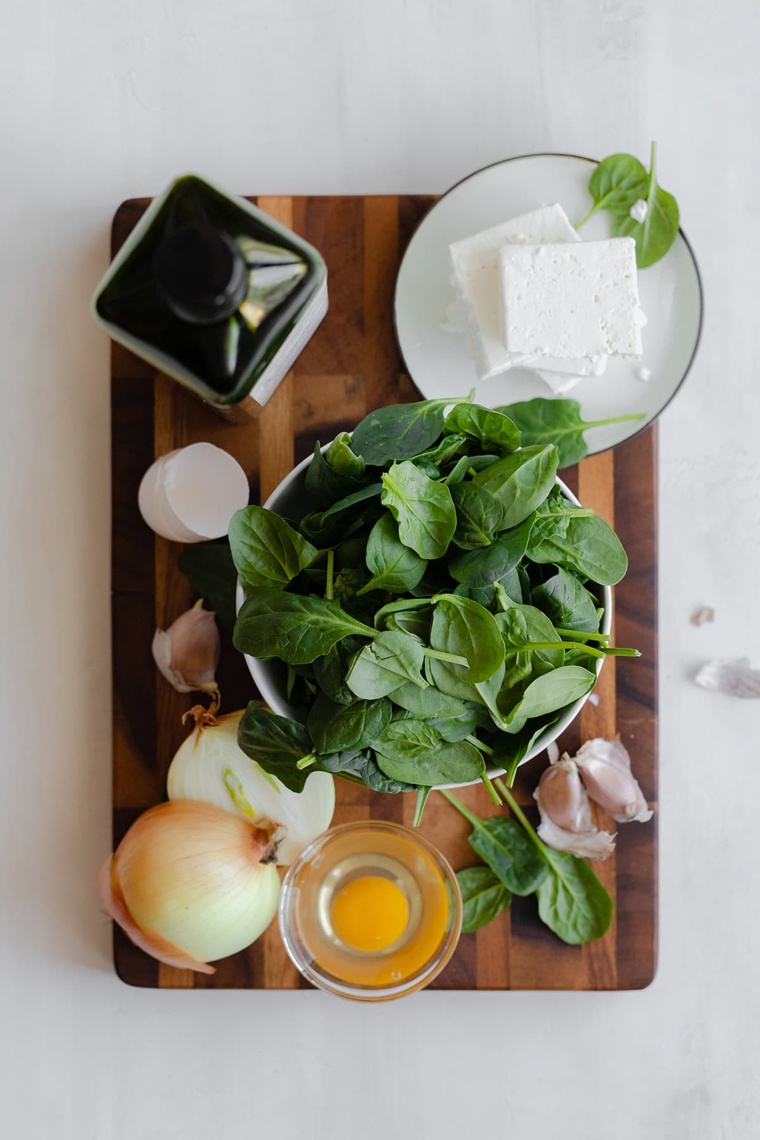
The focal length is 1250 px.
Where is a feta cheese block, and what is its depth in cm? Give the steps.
Location: (487, 291)
Endpoints: (493, 375), (512, 218)
Apparent span = √((512 - 493)² + (375 - 218)²) = 158 px
Physical span ≈ 7.5 cm
Depth = focal length · physical span / apparent span = 1250 · 7.5 / 158 = 59.3 cm
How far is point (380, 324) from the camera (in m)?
0.617
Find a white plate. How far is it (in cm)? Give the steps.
Location: (501, 204)
Endpoints: (410, 240), (688, 366)
Apparent span = √((688 - 410)² + (366 - 240)²) = 305 px
Physical span ≈ 14.9 cm
Depth = focal length · physical span / apparent span = 1250 · 14.9 / 305 = 61.1 cm
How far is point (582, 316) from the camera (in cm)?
58.8
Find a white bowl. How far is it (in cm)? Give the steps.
Location: (273, 669)
Endpoints: (239, 581), (581, 707)
Apparent span = √((581 - 239)² + (707 - 581)²) = 364 px
Physical span ≈ 15.6 cm
Depth = focal length · physical span / apparent span = 1250 · 15.6 / 364 = 53.6 cm
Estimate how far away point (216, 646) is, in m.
0.605
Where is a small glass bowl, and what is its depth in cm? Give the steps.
Location: (353, 863)
Endpoints: (280, 909), (460, 911)
Apparent span = √((460 - 280)² + (911 - 909)²) = 180 px
Physical span ≈ 8.8 cm
Depth = focal length · physical span / apparent span = 1250 · 8.8 / 180 = 61.1 cm
